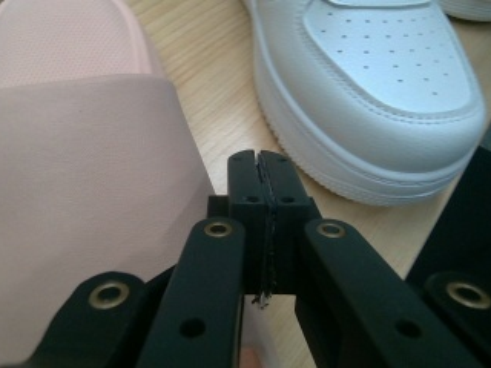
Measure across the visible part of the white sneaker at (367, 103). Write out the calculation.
True span ≈ 10.2 cm
Endpoints: (260, 103), (484, 103)
Apparent span = 484 - 260 = 224 px
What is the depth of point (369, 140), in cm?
13.4
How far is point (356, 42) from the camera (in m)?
0.14
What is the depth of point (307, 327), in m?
0.08
